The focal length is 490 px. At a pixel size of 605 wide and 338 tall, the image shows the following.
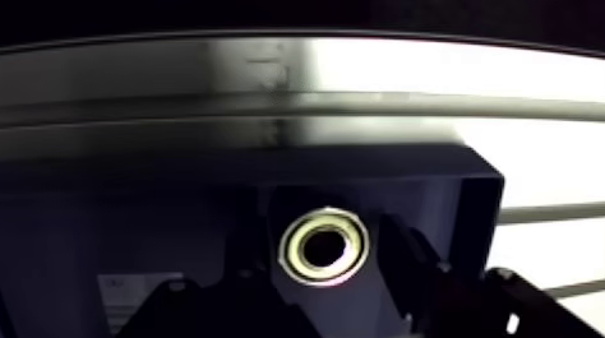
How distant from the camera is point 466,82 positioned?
17.9 centimetres

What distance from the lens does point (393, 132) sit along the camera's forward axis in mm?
184

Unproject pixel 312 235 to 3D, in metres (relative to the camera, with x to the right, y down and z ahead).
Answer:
(0.004, 0.024, 0.178)

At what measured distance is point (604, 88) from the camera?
0.620 feet

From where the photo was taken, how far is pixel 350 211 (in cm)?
18.7

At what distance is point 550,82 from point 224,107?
0.134 m

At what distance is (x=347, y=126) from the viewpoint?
18.1 cm

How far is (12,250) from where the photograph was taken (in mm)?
174

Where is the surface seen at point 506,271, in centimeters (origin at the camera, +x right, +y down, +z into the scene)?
(6.2, 3.0, 13.7)

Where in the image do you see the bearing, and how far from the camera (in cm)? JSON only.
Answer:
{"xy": [323, 248], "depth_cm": 18.2}

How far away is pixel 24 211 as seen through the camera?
0.554 ft

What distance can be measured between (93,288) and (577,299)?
251 mm

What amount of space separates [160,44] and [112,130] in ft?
0.120

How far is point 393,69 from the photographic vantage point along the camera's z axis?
174mm

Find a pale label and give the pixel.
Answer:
(124,300)

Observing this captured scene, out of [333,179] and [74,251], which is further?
[74,251]

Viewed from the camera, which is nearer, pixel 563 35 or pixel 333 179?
pixel 333 179
